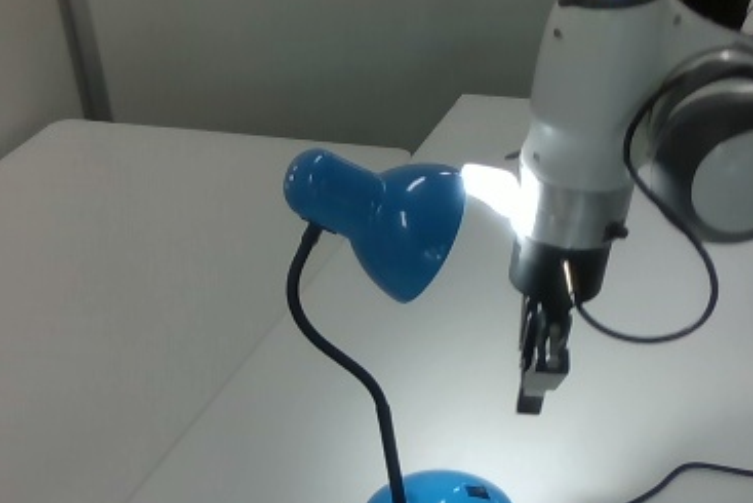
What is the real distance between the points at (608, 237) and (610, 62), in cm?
13.7
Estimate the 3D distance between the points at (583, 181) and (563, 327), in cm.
12.6
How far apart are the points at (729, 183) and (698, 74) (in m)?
0.096
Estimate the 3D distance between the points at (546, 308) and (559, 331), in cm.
2.2
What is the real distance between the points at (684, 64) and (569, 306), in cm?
19.7
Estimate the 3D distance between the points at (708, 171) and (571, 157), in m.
0.122
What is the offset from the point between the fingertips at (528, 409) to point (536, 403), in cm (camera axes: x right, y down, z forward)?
0.4, -0.5, -2.1
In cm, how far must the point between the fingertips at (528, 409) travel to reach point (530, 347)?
7.2
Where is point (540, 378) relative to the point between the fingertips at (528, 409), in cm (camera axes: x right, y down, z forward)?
0.1, -2.3, -8.0
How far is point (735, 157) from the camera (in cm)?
78.0
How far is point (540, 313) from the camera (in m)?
0.976
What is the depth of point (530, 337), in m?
1.000
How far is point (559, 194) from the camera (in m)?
0.895
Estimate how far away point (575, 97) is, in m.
0.851
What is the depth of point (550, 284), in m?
0.948
